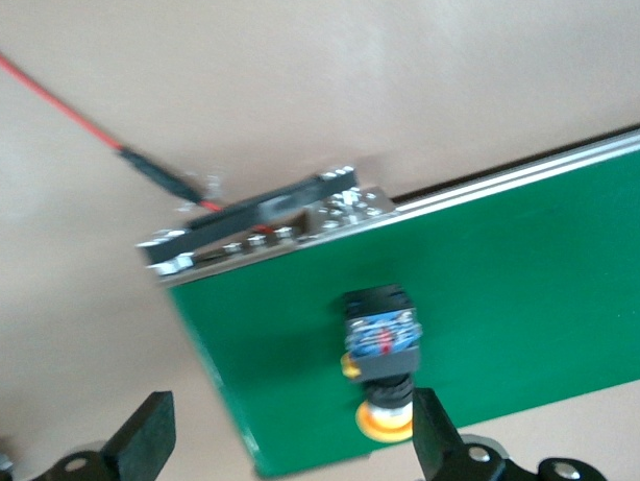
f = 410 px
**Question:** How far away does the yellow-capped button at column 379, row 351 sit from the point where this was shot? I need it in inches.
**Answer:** 7.8

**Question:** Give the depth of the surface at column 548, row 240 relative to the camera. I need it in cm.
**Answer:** 21.5

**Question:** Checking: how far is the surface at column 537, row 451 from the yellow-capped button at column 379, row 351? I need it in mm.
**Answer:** 280

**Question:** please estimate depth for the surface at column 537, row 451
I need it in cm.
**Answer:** 36.8

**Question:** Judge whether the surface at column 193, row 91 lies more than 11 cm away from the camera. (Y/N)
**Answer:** Y

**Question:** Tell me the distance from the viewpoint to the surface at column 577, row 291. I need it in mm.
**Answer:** 227

